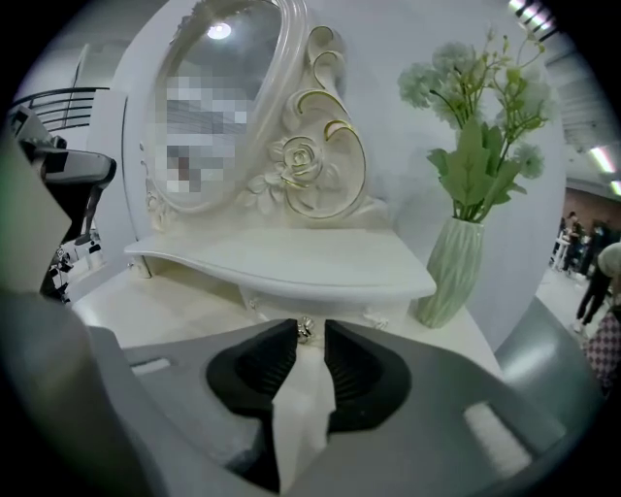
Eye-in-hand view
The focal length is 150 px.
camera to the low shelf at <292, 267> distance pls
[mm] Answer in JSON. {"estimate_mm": 122}
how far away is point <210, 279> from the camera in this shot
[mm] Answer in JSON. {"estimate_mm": 274}
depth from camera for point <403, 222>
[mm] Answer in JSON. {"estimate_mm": 219}
